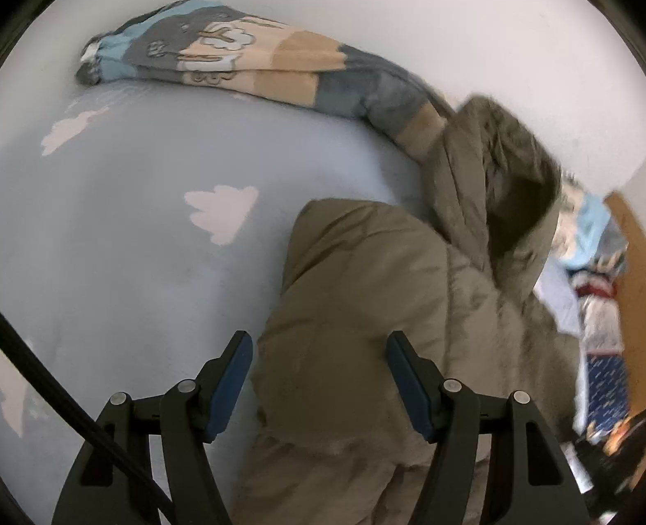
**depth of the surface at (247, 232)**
Looks like 23.6 cm.

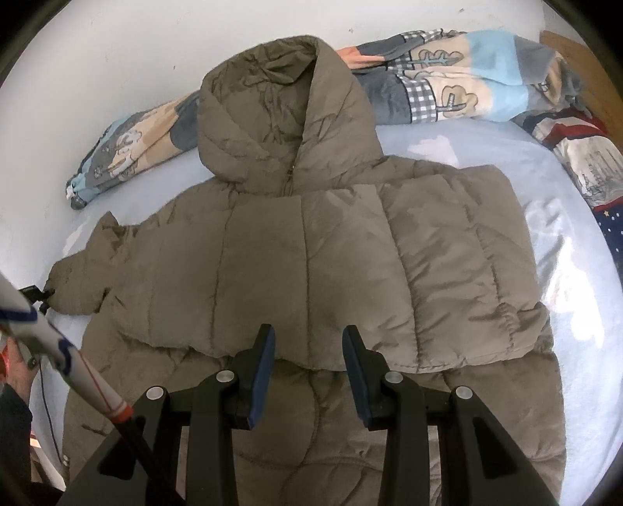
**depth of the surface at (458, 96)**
Looks like 30.4 cm.

